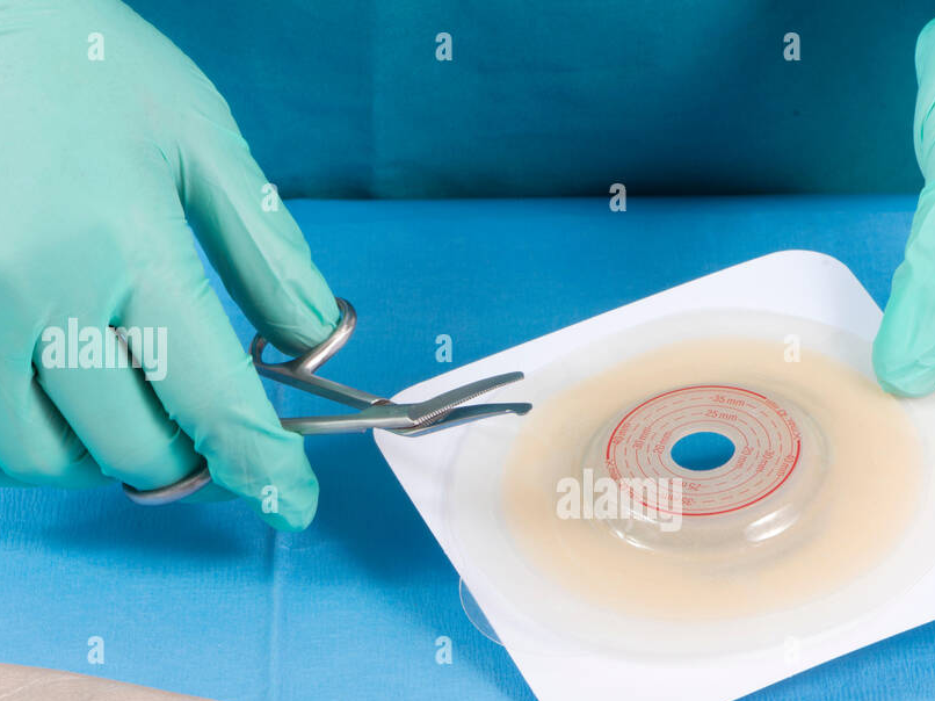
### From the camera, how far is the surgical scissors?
approximately 46.1 cm

